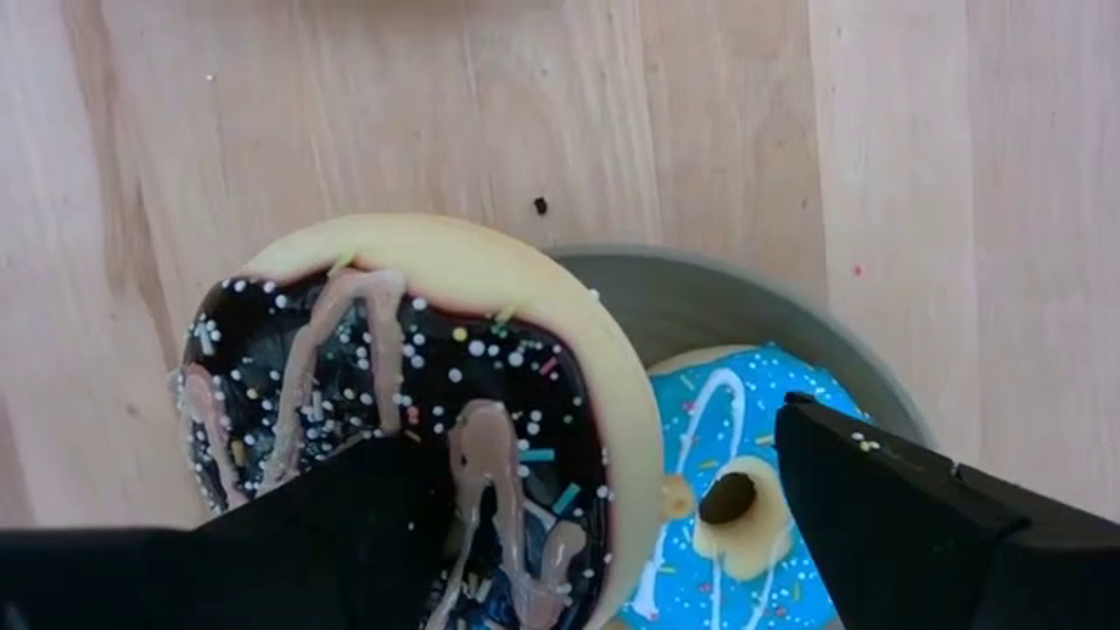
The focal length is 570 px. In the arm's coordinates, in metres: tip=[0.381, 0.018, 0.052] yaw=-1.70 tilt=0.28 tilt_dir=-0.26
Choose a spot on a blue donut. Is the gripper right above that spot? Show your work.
Blue donut: at (721, 387)
Spot straight below the gripper: (618, 413)
Gap right in the picture ≈ 0.026 m
Gap up in the picture ≈ 0.001 m
Picture right, in the arm's axes = (cos(yaw), sin(yaw)) = (cos(-1.70), sin(-1.70)) = (-0.129, -0.992)
Picture up, in the arm's axes = (-sin(yaw), cos(yaw)) = (0.992, -0.129)
Move = gap right * picture right + gap up * picture up = 0.026 * (-0.129, -0.992) + 0.001 * (0.992, -0.129) = (-0.002, -0.026) m
Goal = tip + move = (0.381, 0.018) + (-0.002, -0.026) = (0.379, -0.008) m
Distance to move = sqrt((-0.002)^2 + (-0.026)^2) = 0.026 m
Lined up (within 0.02 m)? 0.026 >= 0.02, so no
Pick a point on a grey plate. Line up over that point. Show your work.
Grey plate: at (686, 303)
Spot straight below the gripper: (618, 413)
Gap right in the picture ≈ 0.024 m
Gap up in the picture ≈ 0.019 m
Picture right, in the arm's axes = (cos(yaw), sin(yaw)) = (cos(-1.70), sin(-1.70)) = (-0.129, -0.992)
Picture up, in the arm's axes = (-sin(yaw), cos(yaw)) = (0.992, -0.129)
Move = gap right * picture right + gap up * picture up = 0.024 * (-0.129, -0.992) + 0.019 * (0.992, -0.129) = (0.016, -0.026) m
Goal = tip + move = (0.381, 0.018) + (0.016, -0.026) = (0.397, -0.008) m
Distance to move = sqrt(0.016^2 + (-0.026)^2) = 0.031 m
Lined up to begin with (within 0.02 m)? 0.031 >= 0.02, so no
